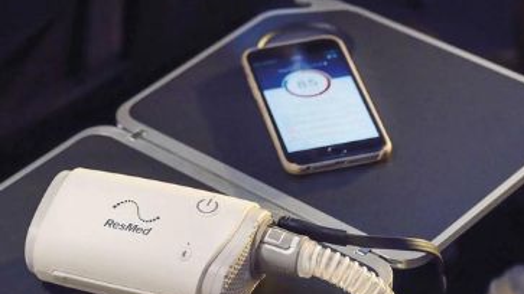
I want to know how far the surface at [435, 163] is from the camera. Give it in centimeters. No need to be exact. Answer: 118
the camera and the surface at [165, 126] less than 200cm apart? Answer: Yes
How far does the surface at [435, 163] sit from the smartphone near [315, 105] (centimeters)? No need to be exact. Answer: 8
